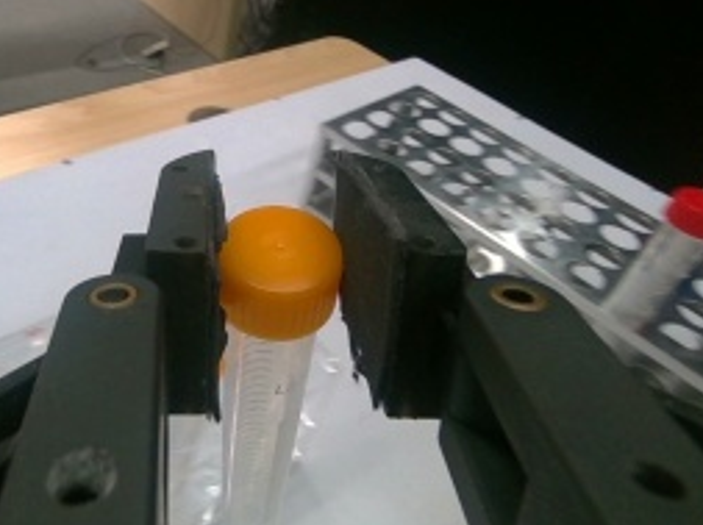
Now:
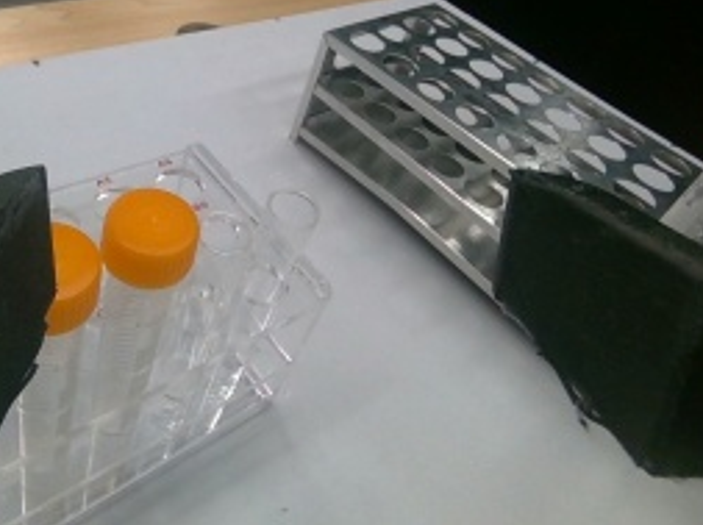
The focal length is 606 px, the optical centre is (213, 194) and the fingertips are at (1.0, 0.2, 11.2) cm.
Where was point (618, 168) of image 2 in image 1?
[586, 230]
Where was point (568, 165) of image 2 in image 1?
[541, 231]
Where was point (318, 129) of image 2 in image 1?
[321, 204]
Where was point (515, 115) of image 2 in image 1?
[493, 187]
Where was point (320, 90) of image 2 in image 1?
[320, 172]
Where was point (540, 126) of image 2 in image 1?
[516, 196]
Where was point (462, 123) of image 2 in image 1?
[446, 197]
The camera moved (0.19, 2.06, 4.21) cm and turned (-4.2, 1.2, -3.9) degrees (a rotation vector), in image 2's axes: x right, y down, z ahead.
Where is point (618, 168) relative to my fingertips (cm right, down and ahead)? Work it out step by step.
In image 1: (586, 230)
Lens distortion: small
Without the rotation = (586, 230) rotated by (4.2, -1.2, 3.9) degrees = (566, 210)
Shift in x = 566 - 618 = -52 px
Pixels from centre = 566 - 213 = 353 px
Depth = (focal length * move right - pixels from centre * move ahead) / shift = (606 * 0.19 - 353 * 4.21) / (-52) = (115.14 - 1486.13) / (-52) = -1370.99 / (-52) = 26.4 cm
Right of the camera: about 17.8 cm
Down from the camera: about -1.2 cm
From the fingertips = (right, down, depth) - fingertips = (17.8, -1.2, 26.4) - (1.0, 0.2, 11.2) = (16.8, -1.4, 15.2) cm
Between the fingers? no
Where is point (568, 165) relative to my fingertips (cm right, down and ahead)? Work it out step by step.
In image 1: (541, 231)
Lens distortion: small
Without the rotation = (541, 231) rotated by (4.2, -1.2, 3.9) degrees = (522, 208)
Shift in x = 522 - 568 = -46 px
Pixels from centre = 522 - 213 = 309 px
Depth = (focal length * move right - pixels from centre * move ahead) / shift = (606 * 0.19 - 309 * 4.21) / (-46) = (115.14 - 1300.89) / (-46) = -1185.75 / (-46) = 25.8 cm
Right of the camera: about 15.3 cm
Down from the camera: about -1.3 cm
From the fingertips = (right, down, depth) - fingertips = (15.3, -1.3, 25.8) - (1.0, 0.2, 11.2) = (14.3, -1.5, 14.6) cm
Between the fingers? no
